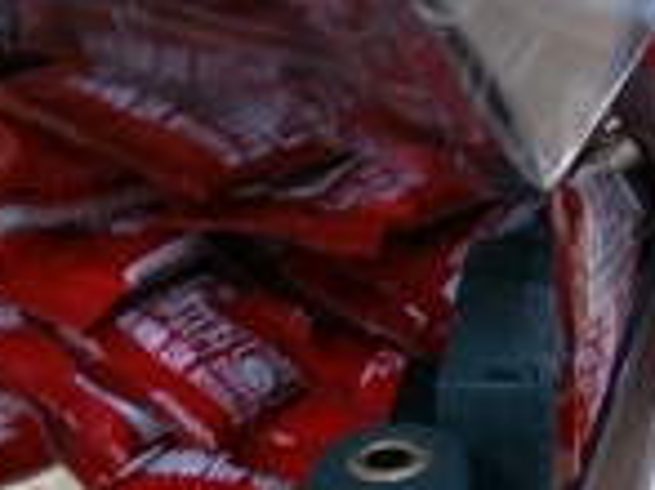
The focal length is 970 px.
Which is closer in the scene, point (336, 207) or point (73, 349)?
point (336, 207)

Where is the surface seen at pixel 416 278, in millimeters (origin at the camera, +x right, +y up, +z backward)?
(9, -3, -99)

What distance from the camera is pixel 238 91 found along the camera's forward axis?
9.4cm

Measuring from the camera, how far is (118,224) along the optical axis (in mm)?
128

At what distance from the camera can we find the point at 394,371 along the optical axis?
0.11 m

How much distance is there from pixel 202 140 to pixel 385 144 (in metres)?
0.02

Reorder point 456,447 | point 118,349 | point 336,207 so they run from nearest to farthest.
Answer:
point 456,447
point 336,207
point 118,349

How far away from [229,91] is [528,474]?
0.149ft

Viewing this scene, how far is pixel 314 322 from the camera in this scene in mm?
119

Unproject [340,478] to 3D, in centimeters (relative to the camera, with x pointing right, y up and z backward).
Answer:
(0.1, -1.7, -7.0)

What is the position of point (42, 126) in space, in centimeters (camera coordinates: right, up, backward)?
(-2.5, 1.1, -9.7)

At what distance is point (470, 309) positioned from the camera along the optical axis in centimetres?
8.3

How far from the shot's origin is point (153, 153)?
9.3 cm

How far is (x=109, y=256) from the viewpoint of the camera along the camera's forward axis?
0.12 metres

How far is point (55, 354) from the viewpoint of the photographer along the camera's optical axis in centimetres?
12.7

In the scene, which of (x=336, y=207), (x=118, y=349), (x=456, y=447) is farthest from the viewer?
(x=118, y=349)

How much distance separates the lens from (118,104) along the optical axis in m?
0.10

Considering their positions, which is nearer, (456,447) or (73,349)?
(456,447)

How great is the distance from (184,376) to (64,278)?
18 millimetres

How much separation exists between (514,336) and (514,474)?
11mm

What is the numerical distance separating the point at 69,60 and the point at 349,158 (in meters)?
0.03
